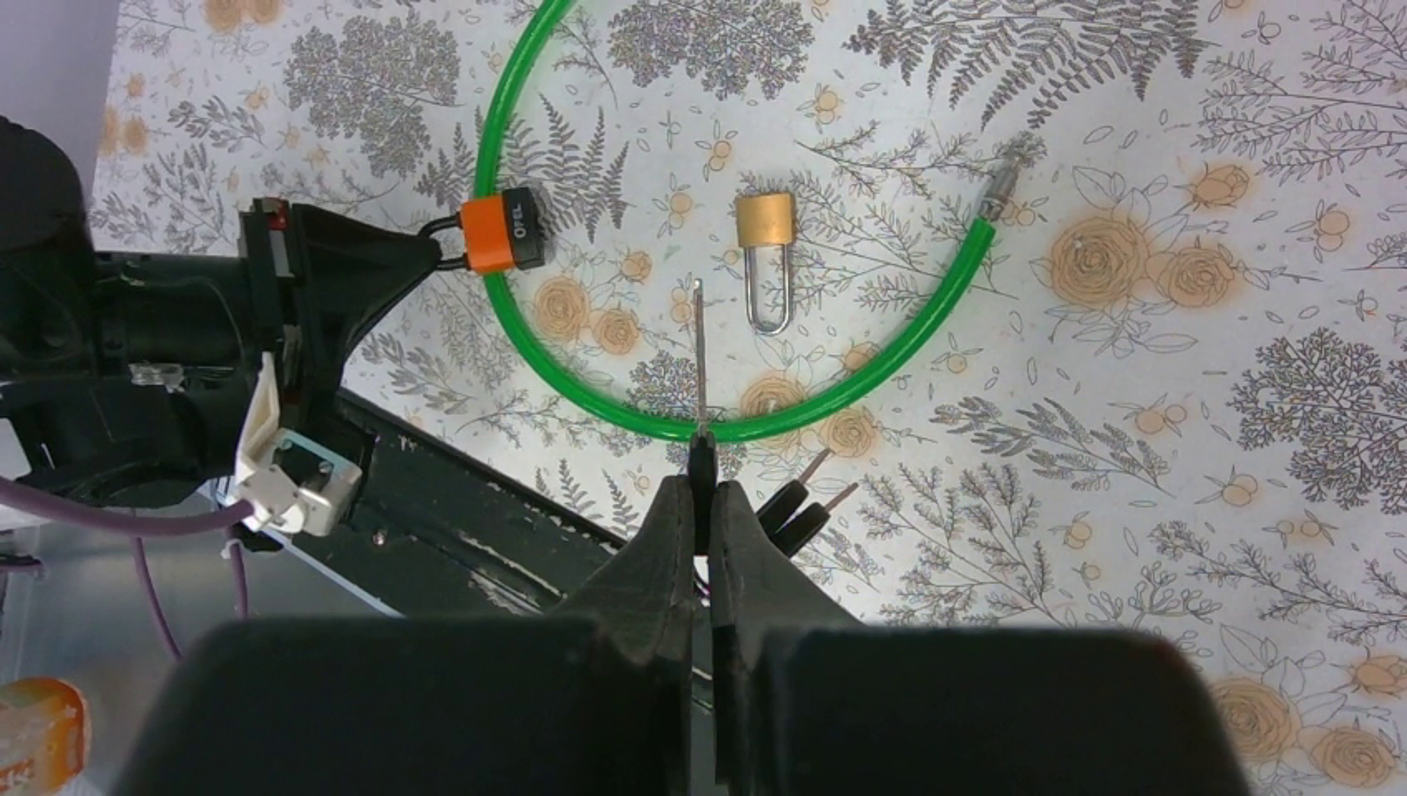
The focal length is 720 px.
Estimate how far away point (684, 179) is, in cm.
40.1
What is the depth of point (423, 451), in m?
0.484
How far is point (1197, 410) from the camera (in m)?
0.321
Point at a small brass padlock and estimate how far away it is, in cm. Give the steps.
Pixel: (769, 208)
Endpoints: (764, 194), (764, 334)
Size in the image = 334 − 194 = 140 px
Actual size ≈ 7.3 cm
Distance from the camera = focal length × actual size ÷ size in the image = 720 × 7.3 ÷ 140 = 37.5 cm
